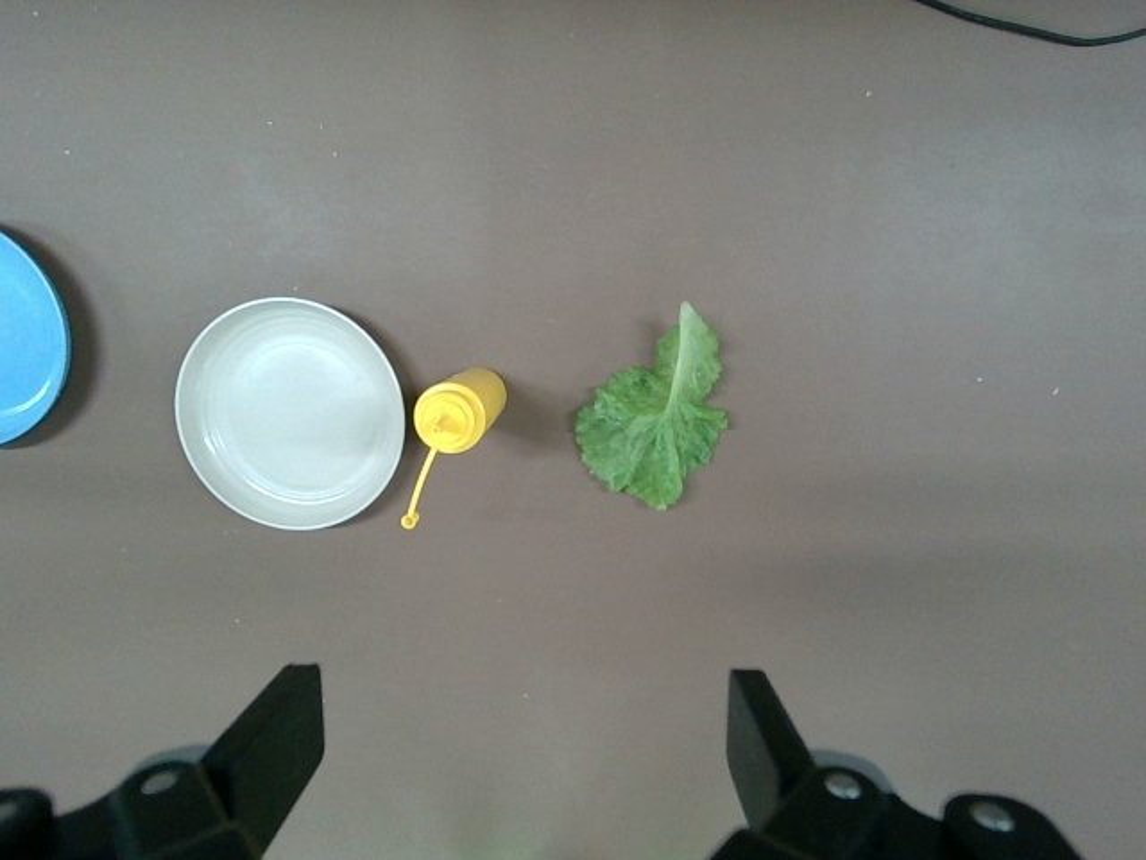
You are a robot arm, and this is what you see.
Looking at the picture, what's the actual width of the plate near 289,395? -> 199 millimeters.
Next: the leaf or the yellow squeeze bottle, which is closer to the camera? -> The yellow squeeze bottle.
